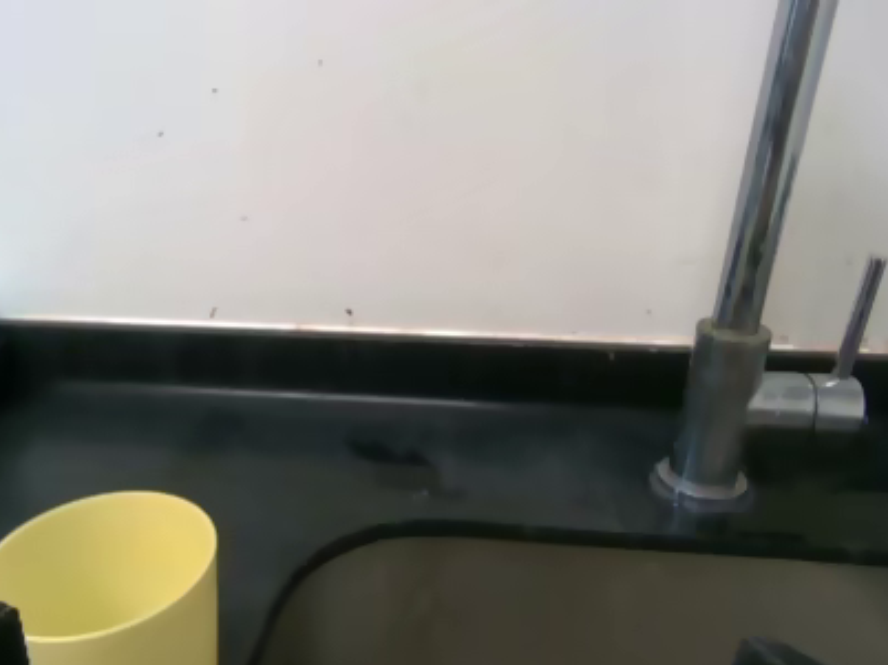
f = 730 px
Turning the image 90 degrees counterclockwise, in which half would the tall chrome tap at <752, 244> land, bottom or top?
Top.
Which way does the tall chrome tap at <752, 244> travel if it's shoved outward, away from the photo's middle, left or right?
Right.
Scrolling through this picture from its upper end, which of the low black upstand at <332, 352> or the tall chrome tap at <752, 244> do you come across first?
The tall chrome tap.
